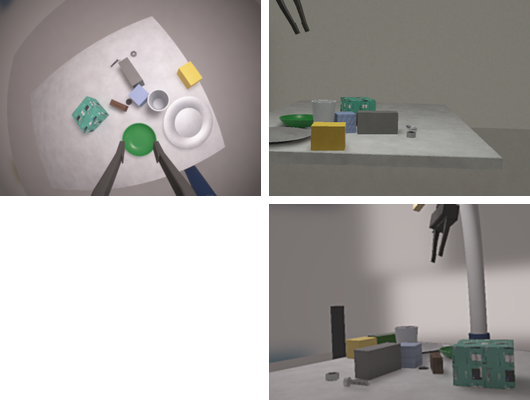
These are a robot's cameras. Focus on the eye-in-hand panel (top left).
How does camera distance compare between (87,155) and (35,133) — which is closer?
(87,155)

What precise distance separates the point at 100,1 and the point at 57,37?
4.103ft

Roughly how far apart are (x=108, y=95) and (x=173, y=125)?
0.959 ft

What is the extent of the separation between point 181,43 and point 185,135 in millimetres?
1268

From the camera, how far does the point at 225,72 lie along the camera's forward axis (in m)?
1.03

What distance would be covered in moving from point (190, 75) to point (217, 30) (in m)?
1.59

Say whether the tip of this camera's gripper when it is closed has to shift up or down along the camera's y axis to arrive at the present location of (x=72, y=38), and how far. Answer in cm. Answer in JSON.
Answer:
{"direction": "up", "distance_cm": 118.9}

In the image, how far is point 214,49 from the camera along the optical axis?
3.611 feet

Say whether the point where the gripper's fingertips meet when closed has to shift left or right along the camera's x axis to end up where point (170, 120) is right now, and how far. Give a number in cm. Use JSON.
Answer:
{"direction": "right", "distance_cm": 13.4}

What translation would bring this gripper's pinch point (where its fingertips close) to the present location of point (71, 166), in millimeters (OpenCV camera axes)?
(-327, 302, 326)

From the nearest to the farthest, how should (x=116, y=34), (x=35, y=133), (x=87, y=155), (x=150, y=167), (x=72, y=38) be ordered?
(x=150, y=167)
(x=87, y=155)
(x=116, y=34)
(x=35, y=133)
(x=72, y=38)

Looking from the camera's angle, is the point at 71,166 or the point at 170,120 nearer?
the point at 170,120

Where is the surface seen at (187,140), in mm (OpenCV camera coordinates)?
(213, 158, 365)

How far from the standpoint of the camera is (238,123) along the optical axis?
0.88 metres

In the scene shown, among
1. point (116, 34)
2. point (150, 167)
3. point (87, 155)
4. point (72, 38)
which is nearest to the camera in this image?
point (150, 167)

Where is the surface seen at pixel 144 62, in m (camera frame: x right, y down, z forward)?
(0.061, -0.152, 0.472)

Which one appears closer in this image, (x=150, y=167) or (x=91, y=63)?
(x=150, y=167)

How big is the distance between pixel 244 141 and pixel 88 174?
1.63 metres

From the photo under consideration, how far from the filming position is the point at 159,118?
41.6cm

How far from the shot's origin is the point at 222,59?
3.469 feet

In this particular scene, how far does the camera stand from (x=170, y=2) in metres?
1.40

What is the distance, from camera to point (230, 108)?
3.104 ft

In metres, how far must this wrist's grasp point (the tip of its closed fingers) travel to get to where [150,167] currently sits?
0.33

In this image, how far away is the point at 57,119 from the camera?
0.54m

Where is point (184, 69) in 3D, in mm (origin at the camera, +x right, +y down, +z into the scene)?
(192, -103, 369)

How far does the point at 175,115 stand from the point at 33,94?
96.4 cm

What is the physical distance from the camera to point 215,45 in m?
1.10
